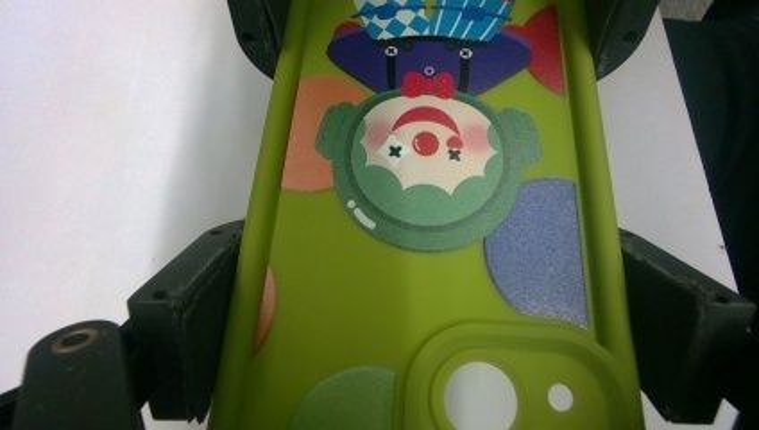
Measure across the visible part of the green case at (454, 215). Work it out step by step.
True size ~ 6.7 cm
Edges: (249, 215), (613, 215)
Size in the image = 613 - 249 = 364 px
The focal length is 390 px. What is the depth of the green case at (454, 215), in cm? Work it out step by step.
Distance from the camera = focal length * true size / size in the image = 390 * 6.7 / 364 = 7.2 cm
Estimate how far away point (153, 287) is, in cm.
6.1
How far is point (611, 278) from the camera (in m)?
0.067
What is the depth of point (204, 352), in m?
0.064
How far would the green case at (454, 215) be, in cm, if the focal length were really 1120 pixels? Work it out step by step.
Distance from the camera = focal length * true size / size in the image = 1120 * 6.7 / 364 = 20.6 cm
